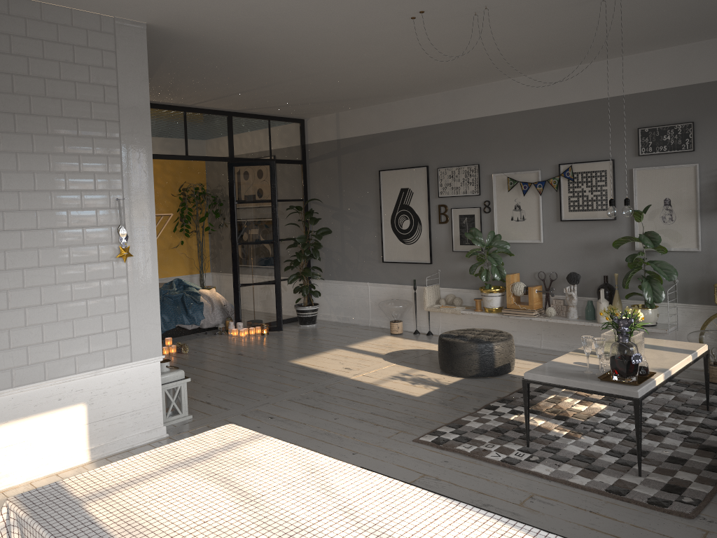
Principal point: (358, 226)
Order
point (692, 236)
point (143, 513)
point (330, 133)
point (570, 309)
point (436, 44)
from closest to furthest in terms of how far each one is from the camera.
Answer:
1. point (143, 513)
2. point (436, 44)
3. point (692, 236)
4. point (570, 309)
5. point (330, 133)

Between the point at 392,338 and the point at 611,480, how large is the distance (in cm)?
432

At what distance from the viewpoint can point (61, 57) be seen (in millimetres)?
4012

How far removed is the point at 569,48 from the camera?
18.7ft

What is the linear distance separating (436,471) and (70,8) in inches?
148

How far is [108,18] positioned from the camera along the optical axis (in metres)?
4.25

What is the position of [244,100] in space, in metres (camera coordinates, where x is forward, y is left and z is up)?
(7.59, 1.40, 1.54)

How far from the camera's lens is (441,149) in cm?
762

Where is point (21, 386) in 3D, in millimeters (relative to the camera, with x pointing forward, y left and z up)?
(3822, 2080, -985)

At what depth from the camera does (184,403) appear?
4.89 m

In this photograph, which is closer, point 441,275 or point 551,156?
point 551,156

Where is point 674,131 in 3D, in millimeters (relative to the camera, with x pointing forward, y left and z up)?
(5785, -2952, 889)

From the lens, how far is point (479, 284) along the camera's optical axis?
734 centimetres

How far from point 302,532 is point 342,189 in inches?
290

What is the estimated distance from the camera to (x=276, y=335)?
8.17 m

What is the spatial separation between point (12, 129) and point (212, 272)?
748 centimetres

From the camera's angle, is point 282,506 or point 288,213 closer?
point 282,506

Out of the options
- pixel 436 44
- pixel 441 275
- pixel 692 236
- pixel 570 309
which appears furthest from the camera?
pixel 441 275

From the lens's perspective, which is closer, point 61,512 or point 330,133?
point 61,512

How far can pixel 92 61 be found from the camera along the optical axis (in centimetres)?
416

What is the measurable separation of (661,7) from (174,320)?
21.2ft

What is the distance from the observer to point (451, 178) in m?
7.51

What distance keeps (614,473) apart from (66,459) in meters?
3.39
